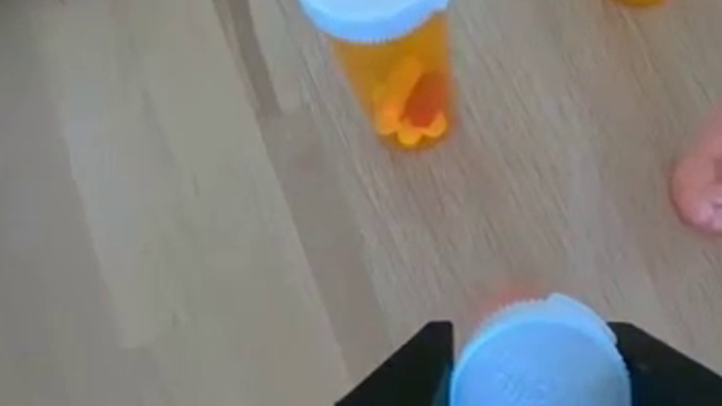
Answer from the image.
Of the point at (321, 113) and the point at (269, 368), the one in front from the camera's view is the point at (321, 113).
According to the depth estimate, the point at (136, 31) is 37.6 centimeters from the camera.
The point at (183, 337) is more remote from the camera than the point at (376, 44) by 20.2 centimeters.
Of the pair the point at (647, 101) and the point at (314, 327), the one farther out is the point at (314, 327).
